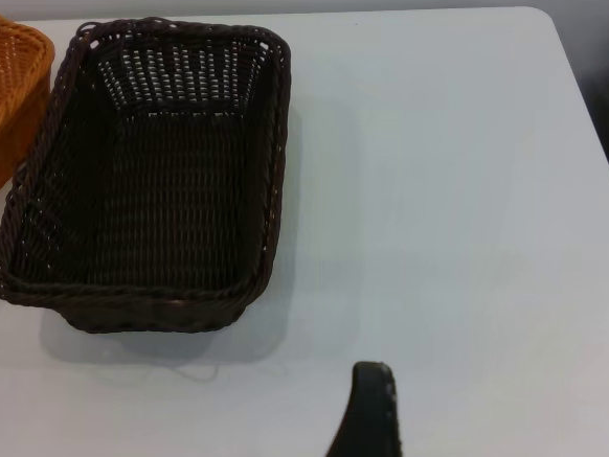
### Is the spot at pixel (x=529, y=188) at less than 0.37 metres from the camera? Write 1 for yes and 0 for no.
0

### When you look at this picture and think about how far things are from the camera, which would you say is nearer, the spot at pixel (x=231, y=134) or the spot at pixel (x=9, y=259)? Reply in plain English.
Going with the spot at pixel (x=9, y=259).

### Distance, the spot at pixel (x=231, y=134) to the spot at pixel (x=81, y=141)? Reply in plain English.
Roughly 0.147 metres in a straight line.

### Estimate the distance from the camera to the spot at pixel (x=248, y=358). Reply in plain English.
Approximately 0.511 metres.

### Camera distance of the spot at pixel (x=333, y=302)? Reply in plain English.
Close to 0.535 metres.

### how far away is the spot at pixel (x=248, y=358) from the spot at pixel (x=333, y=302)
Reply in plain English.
It's about 0.084 metres.

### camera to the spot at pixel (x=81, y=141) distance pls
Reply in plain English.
0.600 metres or so.

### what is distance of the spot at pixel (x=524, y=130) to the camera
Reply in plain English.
0.638 metres, roughly.

